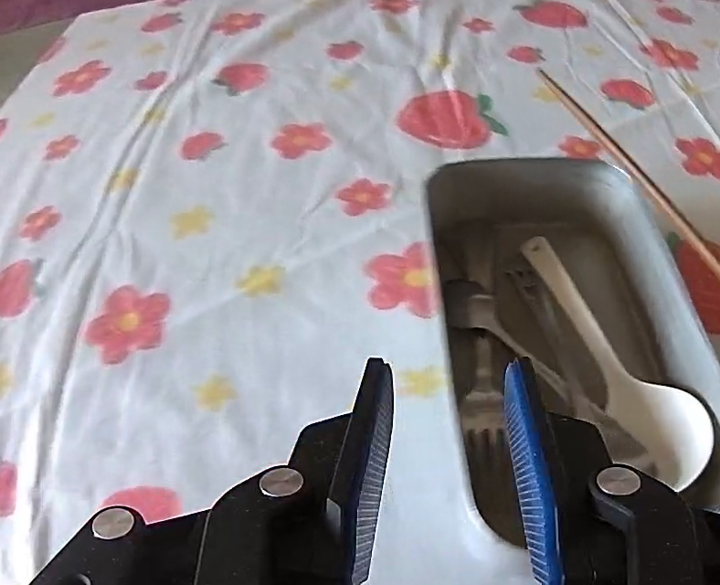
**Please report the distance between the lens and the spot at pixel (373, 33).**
51 centimetres

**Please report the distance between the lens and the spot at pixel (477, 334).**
28 centimetres

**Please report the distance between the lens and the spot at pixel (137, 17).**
58 centimetres

